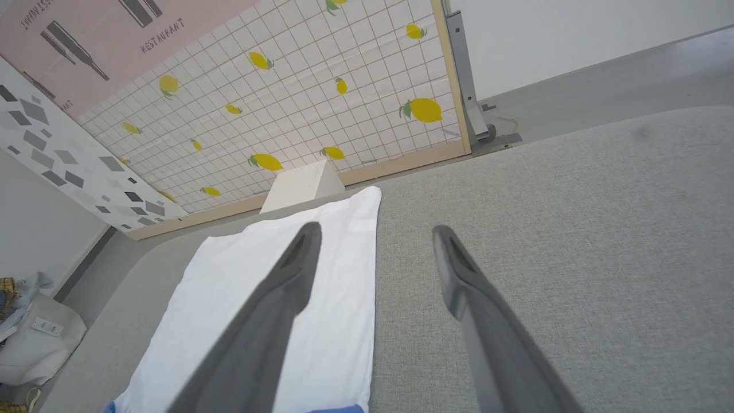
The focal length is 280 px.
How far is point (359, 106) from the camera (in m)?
0.86
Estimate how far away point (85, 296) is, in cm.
151.0
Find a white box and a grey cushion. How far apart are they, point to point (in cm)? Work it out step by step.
White box: at (307, 182), depth: about 97.2 cm
Grey cushion: at (587, 213), depth: about 26.3 cm
Offset across the image: about 42.5 cm
Depth offset = 97.2 - 26.3 = 70.9 cm
Distance = sqrt(offset across the image^2 + depth offset^2) = sqrt(42.5^2 + 70.9^2) = 82.7 cm
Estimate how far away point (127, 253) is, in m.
1.60
